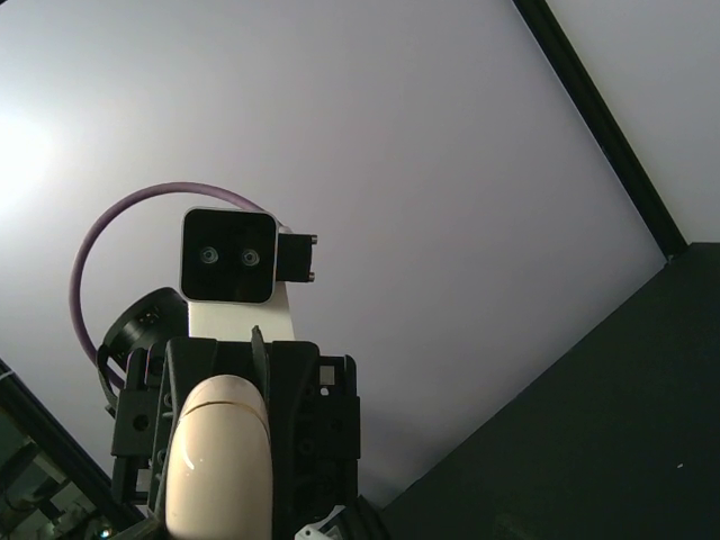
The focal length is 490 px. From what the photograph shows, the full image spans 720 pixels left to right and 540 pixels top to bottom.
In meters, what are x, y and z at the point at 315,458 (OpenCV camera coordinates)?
(-0.019, 0.079, 0.203)

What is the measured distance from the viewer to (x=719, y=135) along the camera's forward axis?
743 mm

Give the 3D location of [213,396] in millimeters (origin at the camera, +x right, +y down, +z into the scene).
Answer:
(-39, 34, 127)

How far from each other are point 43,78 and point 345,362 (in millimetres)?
678

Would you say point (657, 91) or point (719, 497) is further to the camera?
point (657, 91)

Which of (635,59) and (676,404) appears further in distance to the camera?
(635,59)

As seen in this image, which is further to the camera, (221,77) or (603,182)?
(603,182)

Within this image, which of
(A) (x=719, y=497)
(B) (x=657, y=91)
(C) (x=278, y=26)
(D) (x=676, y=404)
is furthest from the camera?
(B) (x=657, y=91)

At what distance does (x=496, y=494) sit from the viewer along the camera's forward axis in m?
0.67

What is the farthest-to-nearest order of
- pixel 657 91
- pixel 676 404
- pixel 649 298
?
1. pixel 649 298
2. pixel 657 91
3. pixel 676 404

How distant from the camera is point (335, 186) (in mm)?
759

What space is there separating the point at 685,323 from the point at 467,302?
0.30 metres

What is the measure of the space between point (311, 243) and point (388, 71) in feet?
2.06

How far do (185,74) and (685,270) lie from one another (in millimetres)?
848

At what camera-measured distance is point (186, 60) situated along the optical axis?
690 millimetres

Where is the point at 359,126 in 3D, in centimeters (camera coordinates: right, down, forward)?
(-0.2, -22.4, 76.6)

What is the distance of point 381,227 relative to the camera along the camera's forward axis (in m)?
0.78

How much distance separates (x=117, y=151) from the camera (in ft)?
2.20

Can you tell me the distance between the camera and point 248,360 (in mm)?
188

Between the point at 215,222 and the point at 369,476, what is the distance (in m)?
0.69

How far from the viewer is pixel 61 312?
66.7 cm

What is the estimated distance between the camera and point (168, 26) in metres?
0.68

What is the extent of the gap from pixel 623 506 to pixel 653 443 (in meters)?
0.09
